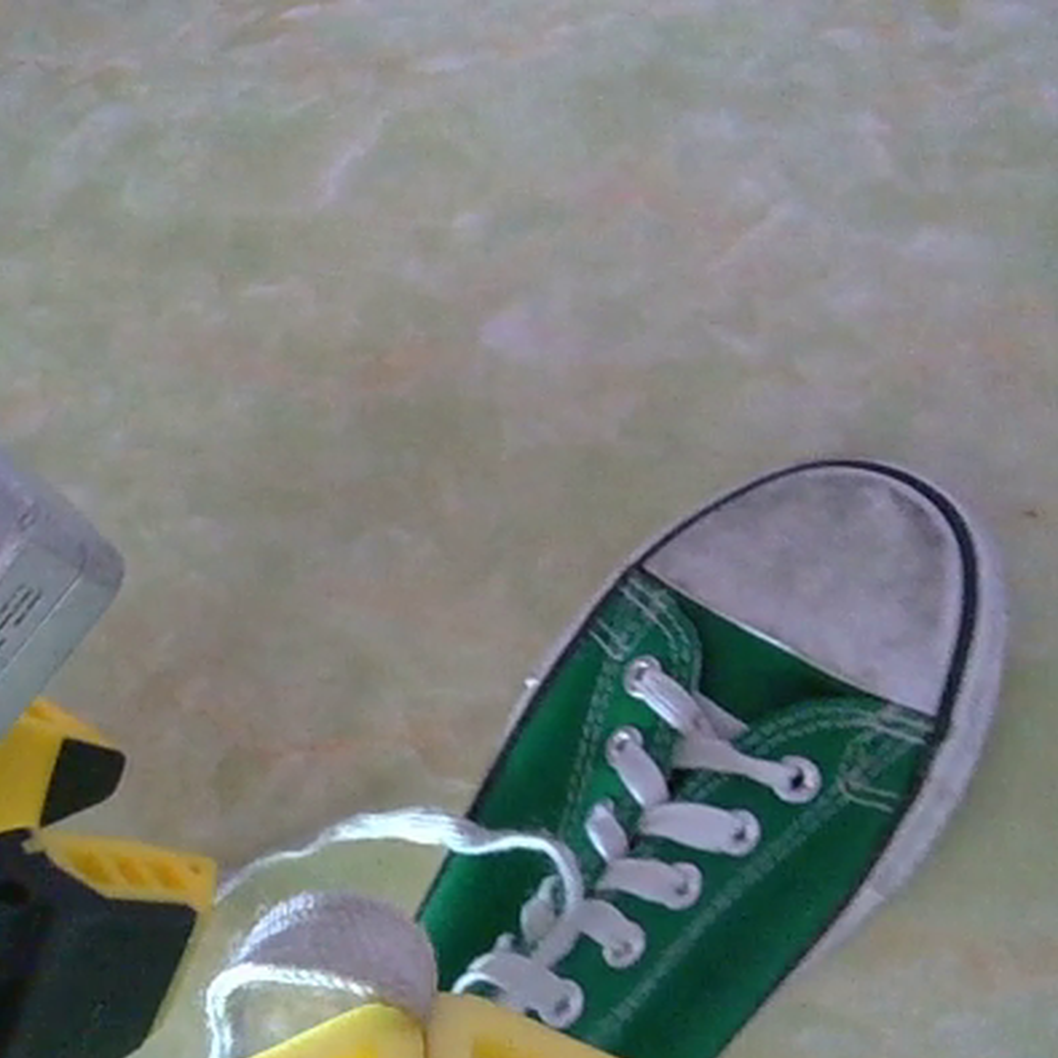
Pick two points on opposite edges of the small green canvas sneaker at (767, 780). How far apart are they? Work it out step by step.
Actual size ≈ 9.2 cm
Endpoints: (552, 653), (914, 867)
Size in pixels = sqrt((914 - 552)^2 + (867 - 653)^2) = 421 px
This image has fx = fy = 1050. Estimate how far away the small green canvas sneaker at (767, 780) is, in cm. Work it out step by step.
Distance = focal length * actual size / size in pixels = 1050 * 9.2 / 421 = 22.9 cm
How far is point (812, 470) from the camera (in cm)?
23.9
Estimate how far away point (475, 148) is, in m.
0.345
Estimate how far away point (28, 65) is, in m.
0.437
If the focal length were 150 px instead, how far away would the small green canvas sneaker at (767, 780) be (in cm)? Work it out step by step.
Distance = focal length * actual size / size in pixels = 150 * 9.2 / 421 = 3.3 cm
